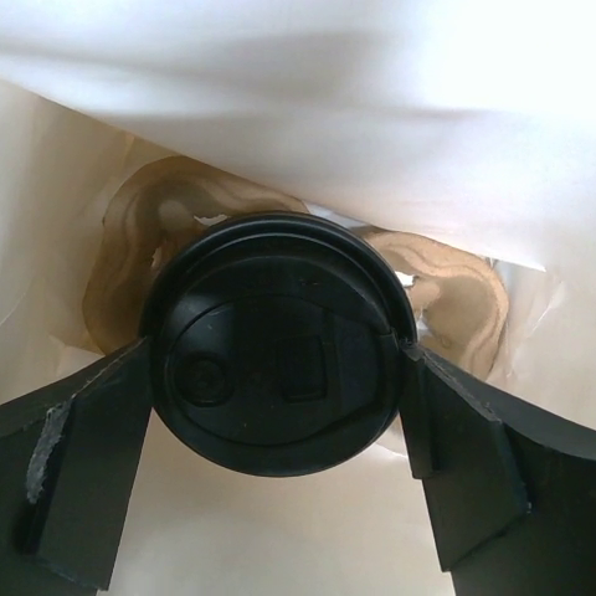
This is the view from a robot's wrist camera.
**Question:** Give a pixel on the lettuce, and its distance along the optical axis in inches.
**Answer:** I'd need a view that shows the lettuce, and this one doesn't.

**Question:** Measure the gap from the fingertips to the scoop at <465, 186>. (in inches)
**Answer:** I don't see any scoop in this image.

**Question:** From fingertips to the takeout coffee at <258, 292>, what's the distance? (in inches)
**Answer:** Around 1.0 inches, I'd say.

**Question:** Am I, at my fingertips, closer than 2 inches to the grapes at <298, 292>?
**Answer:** This photo doesn't show any grapes.

